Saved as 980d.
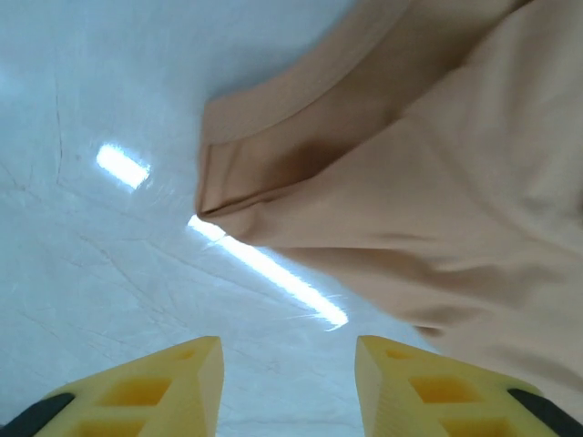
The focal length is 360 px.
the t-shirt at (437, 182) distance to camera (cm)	12.3
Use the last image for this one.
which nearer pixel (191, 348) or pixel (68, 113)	pixel (191, 348)
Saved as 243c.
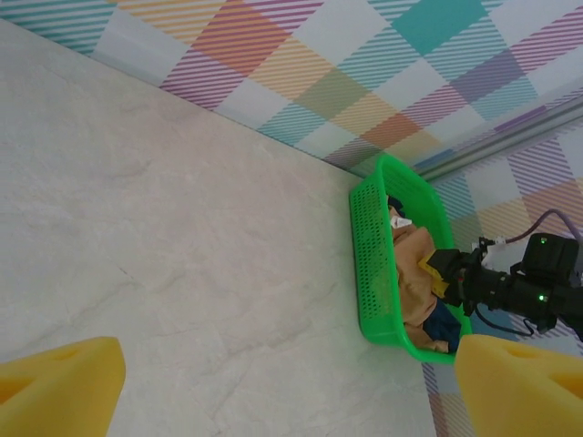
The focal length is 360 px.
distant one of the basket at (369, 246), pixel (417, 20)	basket at (369, 246)
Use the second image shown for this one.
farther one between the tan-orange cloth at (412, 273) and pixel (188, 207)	tan-orange cloth at (412, 273)
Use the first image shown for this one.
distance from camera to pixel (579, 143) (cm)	13.0
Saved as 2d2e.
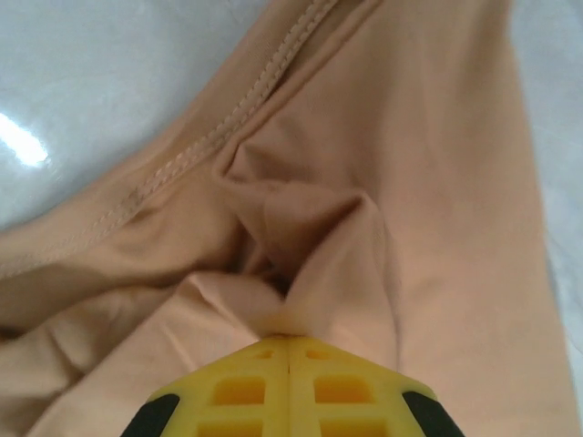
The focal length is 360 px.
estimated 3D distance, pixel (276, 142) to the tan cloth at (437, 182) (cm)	5.1
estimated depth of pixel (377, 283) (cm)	11.2
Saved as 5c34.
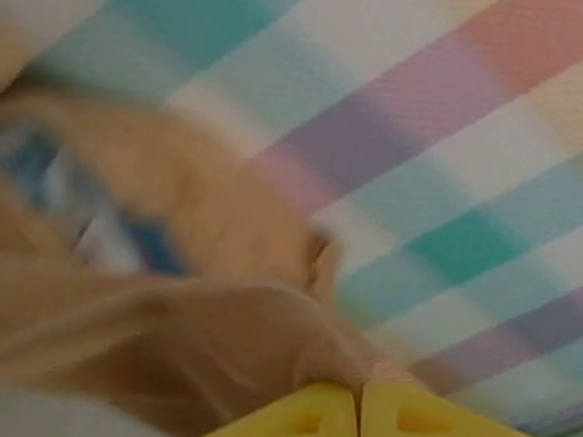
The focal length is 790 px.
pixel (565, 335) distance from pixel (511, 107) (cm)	35.0
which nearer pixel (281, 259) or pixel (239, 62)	pixel (239, 62)
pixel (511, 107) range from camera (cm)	60.5
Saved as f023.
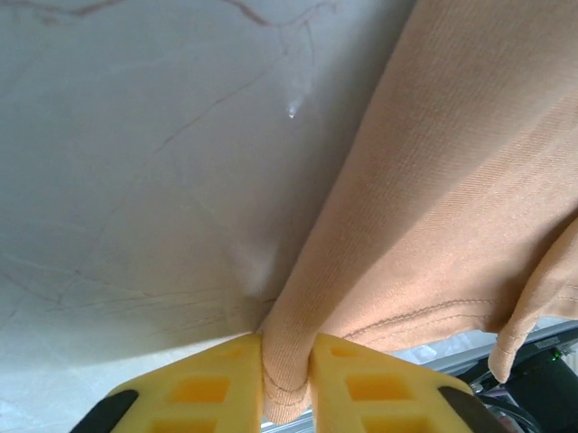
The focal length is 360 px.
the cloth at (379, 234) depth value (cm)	6.8
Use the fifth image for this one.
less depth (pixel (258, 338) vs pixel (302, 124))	pixel (302, 124)
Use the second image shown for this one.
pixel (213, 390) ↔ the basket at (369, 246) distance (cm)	35.4
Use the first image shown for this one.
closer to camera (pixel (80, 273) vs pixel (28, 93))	pixel (28, 93)
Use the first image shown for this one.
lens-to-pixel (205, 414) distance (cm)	7.7
